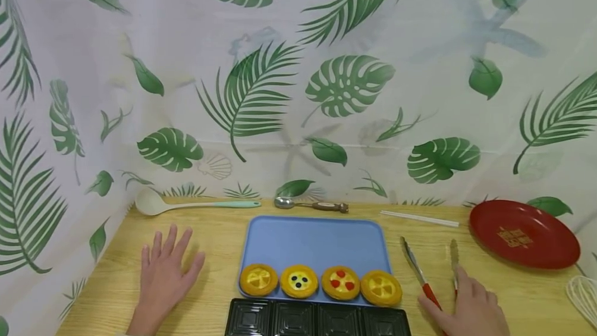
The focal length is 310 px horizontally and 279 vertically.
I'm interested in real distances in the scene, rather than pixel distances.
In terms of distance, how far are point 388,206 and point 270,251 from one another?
32.6cm

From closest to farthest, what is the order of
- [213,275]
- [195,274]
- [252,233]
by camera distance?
1. [195,274]
2. [213,275]
3. [252,233]

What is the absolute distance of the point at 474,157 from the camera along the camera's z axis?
0.674 metres

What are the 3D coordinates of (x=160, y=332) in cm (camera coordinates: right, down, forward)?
(-25.1, 33.1, 53.1)

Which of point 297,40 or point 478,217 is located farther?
point 478,217

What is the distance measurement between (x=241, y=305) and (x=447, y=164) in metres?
0.531

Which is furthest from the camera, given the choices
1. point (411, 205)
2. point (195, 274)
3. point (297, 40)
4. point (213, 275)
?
point (411, 205)

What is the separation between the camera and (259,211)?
761 mm

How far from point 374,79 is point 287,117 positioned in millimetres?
171

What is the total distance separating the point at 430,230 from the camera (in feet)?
2.409

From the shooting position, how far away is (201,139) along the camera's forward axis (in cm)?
65.9

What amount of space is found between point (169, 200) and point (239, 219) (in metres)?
0.209

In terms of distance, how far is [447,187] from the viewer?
0.751 meters

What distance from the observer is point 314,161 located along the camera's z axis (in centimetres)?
69.4

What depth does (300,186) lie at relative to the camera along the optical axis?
0.759 meters

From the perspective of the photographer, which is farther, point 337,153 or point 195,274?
point 337,153

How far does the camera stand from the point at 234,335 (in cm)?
52.8

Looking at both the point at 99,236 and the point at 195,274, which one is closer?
the point at 195,274

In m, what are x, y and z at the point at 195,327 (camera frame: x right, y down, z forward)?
(-0.188, 0.325, 0.542)

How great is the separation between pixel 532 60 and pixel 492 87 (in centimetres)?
6.2

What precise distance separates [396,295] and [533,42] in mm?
502

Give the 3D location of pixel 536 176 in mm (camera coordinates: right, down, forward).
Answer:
(510, 20, 717)

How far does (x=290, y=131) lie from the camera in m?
0.628
